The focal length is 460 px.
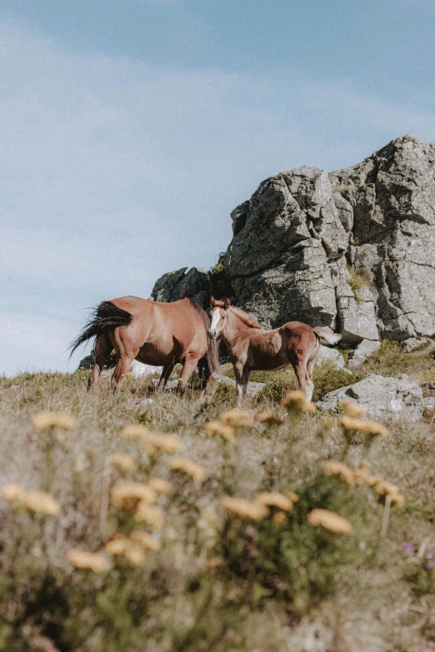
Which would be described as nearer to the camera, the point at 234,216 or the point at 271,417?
the point at 271,417

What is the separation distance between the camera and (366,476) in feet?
9.17

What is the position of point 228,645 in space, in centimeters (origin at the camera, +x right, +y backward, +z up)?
(5, -192, -133)

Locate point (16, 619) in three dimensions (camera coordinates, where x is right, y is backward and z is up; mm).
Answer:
(-785, -1795, -1144)

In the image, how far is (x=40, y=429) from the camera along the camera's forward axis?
2.25m

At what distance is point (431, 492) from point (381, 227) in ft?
97.7

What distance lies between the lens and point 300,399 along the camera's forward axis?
3.18 m

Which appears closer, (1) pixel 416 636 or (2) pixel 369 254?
(1) pixel 416 636

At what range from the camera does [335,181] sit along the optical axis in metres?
33.5

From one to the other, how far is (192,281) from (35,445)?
27.7m

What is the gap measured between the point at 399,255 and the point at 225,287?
37.7 feet

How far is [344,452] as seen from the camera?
3.01 m

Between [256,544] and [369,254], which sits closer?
[256,544]

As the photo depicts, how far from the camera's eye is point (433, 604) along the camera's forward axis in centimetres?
272

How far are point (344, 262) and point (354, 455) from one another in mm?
25878

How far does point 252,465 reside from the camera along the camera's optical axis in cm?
321

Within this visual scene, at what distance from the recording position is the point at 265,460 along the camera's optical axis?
3.43 m

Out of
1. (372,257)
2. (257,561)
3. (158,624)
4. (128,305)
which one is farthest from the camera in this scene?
(372,257)

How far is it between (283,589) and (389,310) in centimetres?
2752

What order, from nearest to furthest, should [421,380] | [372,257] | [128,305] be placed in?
[128,305] < [421,380] < [372,257]

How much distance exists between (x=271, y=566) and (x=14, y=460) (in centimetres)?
161

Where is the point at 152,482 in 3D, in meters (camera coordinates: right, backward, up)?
(-0.30, -2.12, -0.72)

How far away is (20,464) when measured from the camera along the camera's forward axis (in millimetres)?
2664
